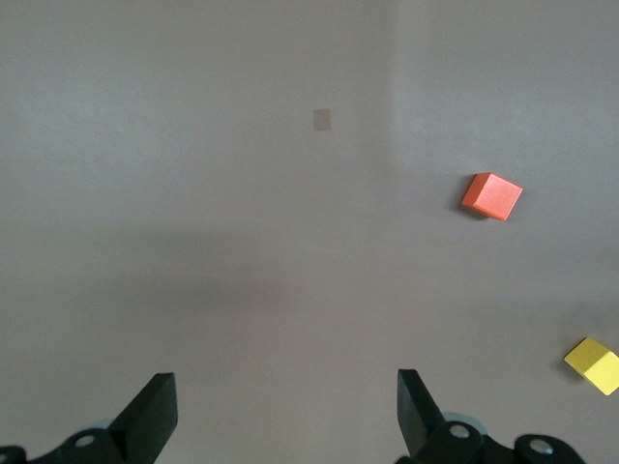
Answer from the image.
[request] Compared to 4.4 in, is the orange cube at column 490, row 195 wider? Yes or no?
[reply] no
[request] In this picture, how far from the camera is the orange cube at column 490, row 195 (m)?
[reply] Looks like 0.491 m.
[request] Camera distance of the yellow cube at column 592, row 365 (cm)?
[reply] The depth is 52.2 cm.
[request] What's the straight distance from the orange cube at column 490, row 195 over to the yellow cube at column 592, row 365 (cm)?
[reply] Somewhere around 28.6 cm.
